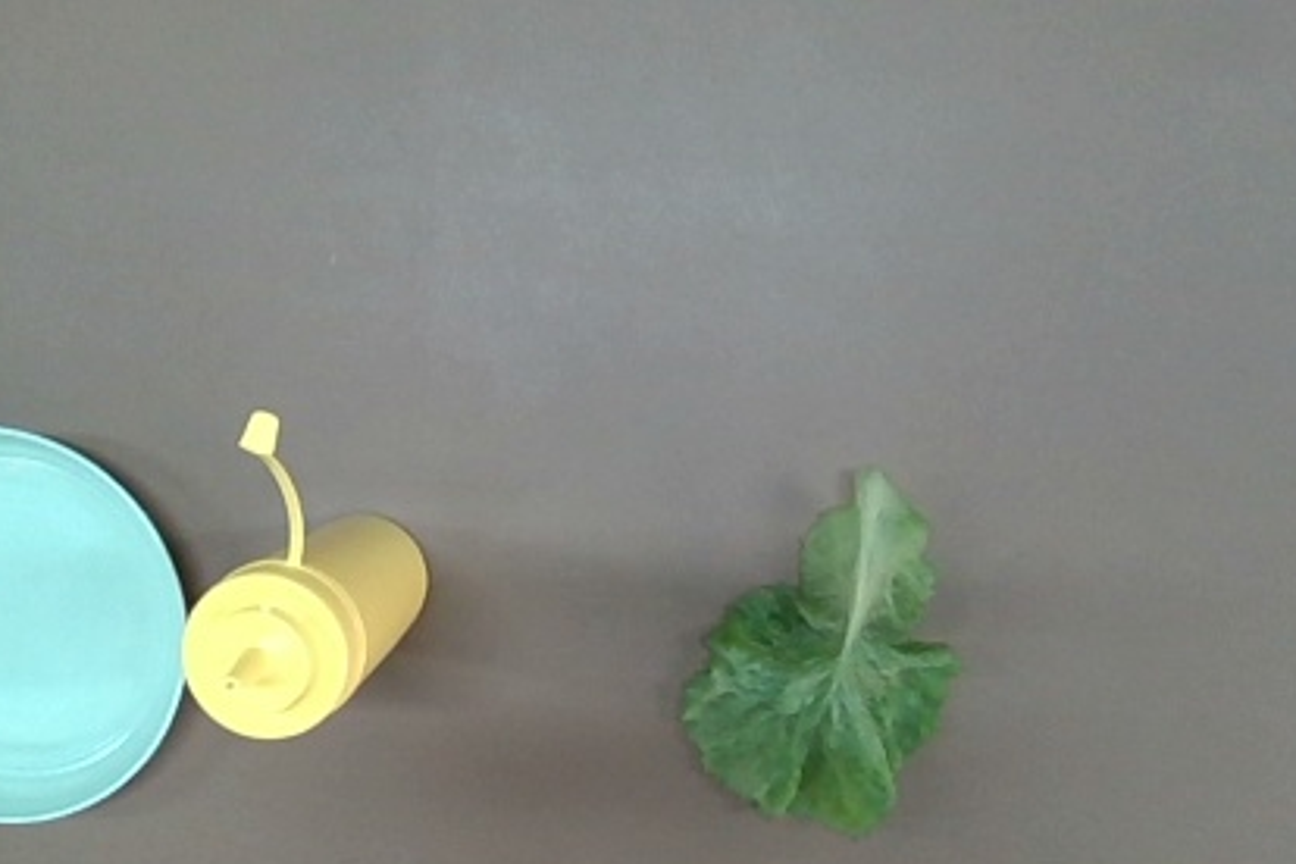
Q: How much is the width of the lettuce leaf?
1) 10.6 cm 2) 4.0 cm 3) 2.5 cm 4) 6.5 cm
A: 1
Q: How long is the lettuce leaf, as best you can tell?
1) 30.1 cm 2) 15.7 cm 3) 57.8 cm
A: 2
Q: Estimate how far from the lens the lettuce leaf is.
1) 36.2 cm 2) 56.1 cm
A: 2
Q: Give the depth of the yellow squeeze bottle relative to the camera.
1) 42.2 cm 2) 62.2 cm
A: 1
